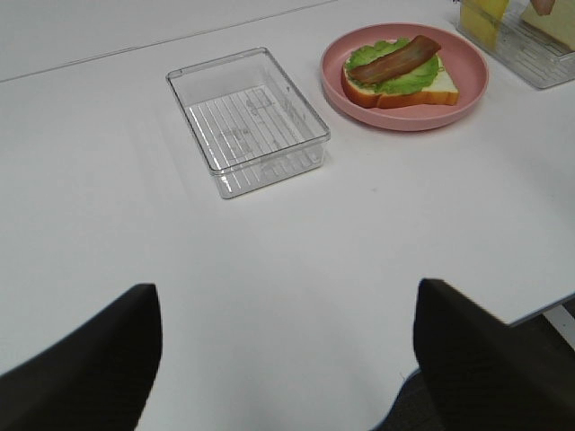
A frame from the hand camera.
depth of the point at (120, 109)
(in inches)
22.7 inches.
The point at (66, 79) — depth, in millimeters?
627 millimeters.
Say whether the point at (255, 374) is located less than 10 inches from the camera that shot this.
No.
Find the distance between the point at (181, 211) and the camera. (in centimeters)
46.5 centimeters.
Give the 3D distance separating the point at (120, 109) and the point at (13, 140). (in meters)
0.129 meters.
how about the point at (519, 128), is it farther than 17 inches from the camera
Yes.
